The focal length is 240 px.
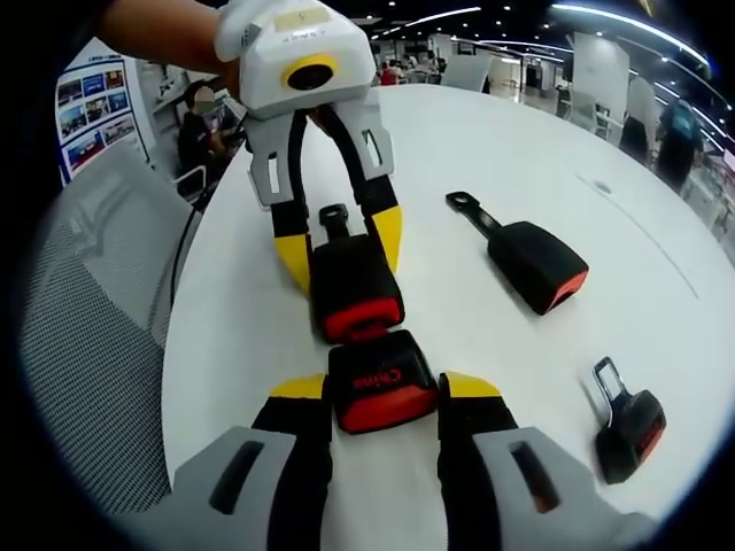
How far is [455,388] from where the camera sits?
0.288ft

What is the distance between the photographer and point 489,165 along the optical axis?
298mm

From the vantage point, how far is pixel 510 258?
155mm

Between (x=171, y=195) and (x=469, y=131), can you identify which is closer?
(x=171, y=195)

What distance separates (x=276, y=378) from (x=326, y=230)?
0.133 meters

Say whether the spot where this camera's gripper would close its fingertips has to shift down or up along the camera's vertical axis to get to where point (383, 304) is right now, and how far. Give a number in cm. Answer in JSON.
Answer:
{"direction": "up", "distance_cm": 4.3}

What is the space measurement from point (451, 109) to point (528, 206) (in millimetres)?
574

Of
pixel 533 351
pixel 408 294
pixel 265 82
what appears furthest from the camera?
pixel 408 294

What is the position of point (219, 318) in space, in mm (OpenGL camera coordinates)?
(-125, -39, -166)

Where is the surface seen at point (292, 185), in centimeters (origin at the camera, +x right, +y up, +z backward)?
(-5.3, 5.5, -14.4)

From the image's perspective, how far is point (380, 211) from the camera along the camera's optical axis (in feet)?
0.529

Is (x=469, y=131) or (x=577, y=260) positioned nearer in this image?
(x=577, y=260)

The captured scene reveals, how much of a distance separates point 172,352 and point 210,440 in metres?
0.089

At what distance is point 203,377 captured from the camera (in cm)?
13.0

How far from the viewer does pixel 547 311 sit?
0.434ft

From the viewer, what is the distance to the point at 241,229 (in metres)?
0.252

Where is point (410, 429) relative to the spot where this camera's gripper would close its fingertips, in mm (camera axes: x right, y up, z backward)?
(14, -20, 21)

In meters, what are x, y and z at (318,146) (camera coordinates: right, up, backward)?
(-0.109, 0.243, -0.424)

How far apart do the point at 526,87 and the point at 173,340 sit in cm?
637.0

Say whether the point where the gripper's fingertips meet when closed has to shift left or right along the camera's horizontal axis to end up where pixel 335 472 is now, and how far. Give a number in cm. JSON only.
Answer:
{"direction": "left", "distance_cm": 2.4}

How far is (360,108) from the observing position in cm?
13.6

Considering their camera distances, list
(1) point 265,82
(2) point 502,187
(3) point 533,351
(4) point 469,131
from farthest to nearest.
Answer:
(4) point 469,131 > (2) point 502,187 > (3) point 533,351 > (1) point 265,82

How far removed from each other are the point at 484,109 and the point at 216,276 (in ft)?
2.821

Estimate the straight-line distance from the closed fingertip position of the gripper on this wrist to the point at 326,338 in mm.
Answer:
43

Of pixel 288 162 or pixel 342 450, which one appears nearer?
pixel 342 450

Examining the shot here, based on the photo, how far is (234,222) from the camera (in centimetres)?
26.6

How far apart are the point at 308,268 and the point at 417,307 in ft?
0.254
